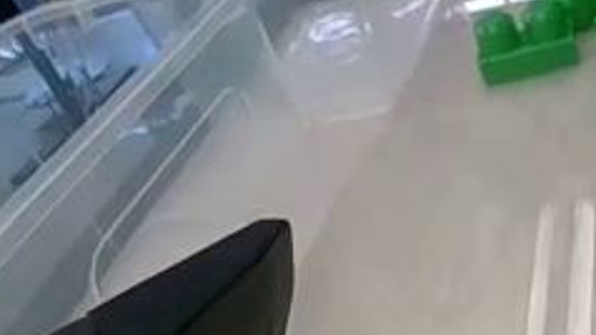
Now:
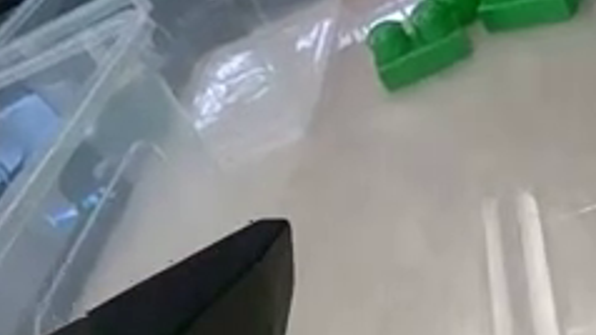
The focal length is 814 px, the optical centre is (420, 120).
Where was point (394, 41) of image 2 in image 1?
[502, 35]
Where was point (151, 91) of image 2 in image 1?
[249, 36]
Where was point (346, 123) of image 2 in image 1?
[436, 109]
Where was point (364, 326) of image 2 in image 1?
[418, 326]
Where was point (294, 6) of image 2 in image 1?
out of view
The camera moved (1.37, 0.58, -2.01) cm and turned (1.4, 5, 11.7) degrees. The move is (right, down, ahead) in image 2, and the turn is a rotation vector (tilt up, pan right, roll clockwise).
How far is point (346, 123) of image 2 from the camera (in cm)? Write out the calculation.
In image 1: (436, 109)
Lens distortion: small
Without the rotation = (436, 109) rotated by (-1.4, -5, -11.7) degrees = (365, 133)
Parallax in x = 365 - 346 = 19 px
Pixels from centre = 365 - 420 = -55 px
Depth = (focal length * move right - pixels from centre * move ahead) / parallax = (814 * 1.37 - (-55) * (-2.01)) / 19 = (1115.18 - 110.55) / 19 = 1004.63 / 19 = 52.9 cm
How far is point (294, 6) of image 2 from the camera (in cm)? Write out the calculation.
In image 1: out of view, so can't triangulate
Depth ≈ 60.2 cm
